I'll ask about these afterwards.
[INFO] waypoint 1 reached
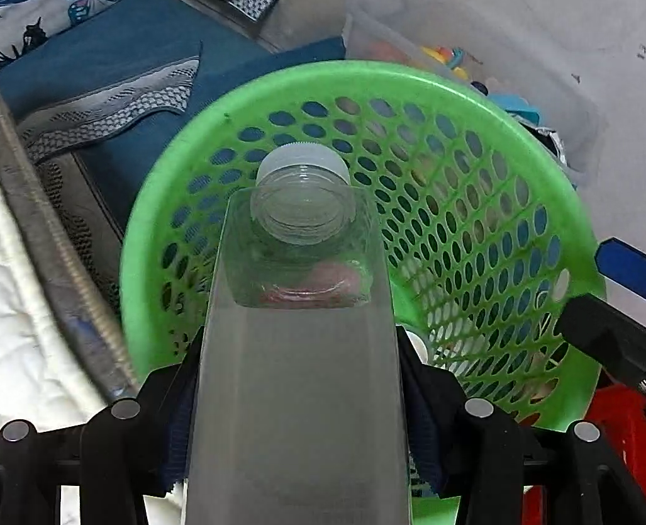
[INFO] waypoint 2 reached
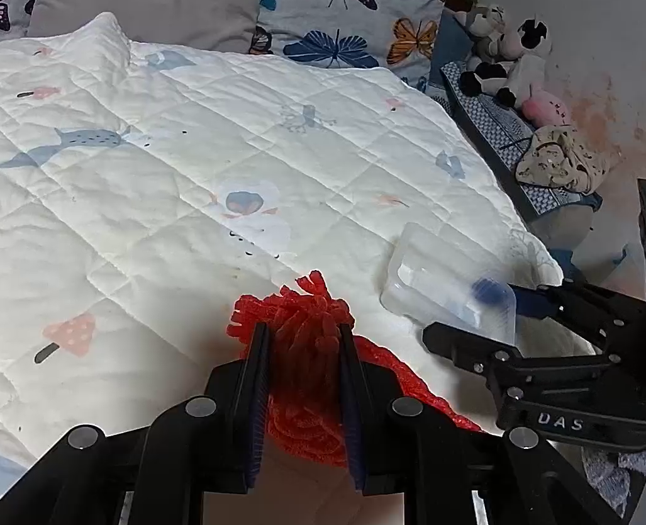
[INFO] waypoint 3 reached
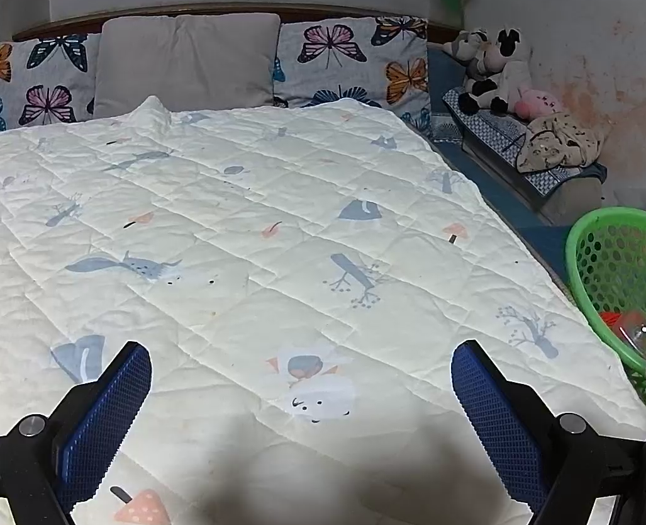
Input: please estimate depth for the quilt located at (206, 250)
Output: 12.3 in
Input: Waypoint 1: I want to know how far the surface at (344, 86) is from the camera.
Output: 9.0 in
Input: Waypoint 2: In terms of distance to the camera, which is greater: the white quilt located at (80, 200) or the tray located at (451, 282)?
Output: The tray
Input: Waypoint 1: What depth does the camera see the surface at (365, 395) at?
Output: 3.5 in
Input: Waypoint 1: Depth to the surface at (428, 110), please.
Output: 9.4 in
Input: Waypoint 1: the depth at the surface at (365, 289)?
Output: 4.3 in
